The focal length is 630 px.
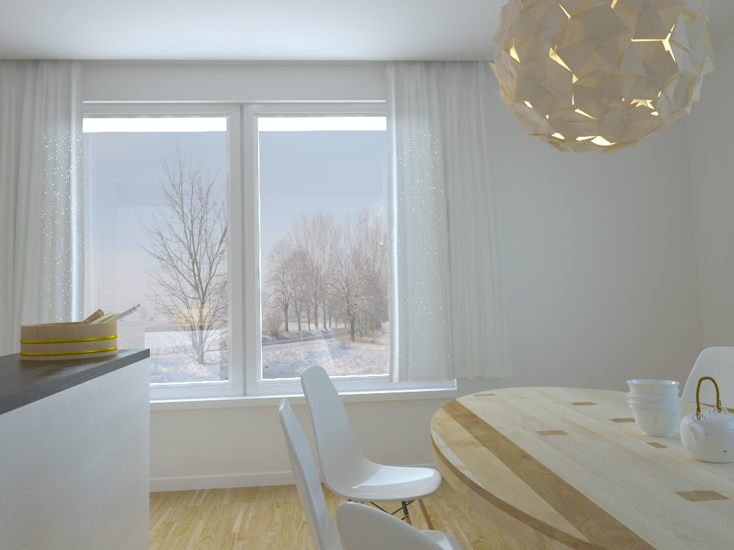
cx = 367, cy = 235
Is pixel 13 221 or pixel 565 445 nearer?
pixel 565 445

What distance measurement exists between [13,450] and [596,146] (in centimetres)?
182

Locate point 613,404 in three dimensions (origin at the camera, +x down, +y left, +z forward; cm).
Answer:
(65, -94, 243)

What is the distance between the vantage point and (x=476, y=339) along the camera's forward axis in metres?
4.03

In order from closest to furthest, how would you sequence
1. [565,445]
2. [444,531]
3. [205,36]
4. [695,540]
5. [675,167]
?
1. [695,540]
2. [565,445]
3. [444,531]
4. [205,36]
5. [675,167]

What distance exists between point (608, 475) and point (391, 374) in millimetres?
2556

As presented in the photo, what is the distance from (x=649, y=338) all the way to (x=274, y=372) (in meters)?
2.51

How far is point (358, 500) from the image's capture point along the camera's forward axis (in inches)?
86.7

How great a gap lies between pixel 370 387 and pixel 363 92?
1.95 metres

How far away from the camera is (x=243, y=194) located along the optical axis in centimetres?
423

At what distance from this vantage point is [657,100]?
5.67 feet

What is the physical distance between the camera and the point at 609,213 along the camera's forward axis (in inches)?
170

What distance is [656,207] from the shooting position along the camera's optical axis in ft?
14.2

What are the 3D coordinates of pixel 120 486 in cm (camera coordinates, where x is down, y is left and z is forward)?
(99, 97, 250)

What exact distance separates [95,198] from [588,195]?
328 centimetres

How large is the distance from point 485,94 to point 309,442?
2540 millimetres

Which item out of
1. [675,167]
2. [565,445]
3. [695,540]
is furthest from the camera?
[675,167]

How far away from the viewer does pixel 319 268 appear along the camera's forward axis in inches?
166

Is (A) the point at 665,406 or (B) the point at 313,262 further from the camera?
(B) the point at 313,262

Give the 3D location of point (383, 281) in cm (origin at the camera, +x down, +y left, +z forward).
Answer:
(31, -11, 423)

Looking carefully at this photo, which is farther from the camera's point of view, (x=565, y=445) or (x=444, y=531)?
(x=444, y=531)

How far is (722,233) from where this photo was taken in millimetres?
4054

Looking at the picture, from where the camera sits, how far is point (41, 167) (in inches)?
156
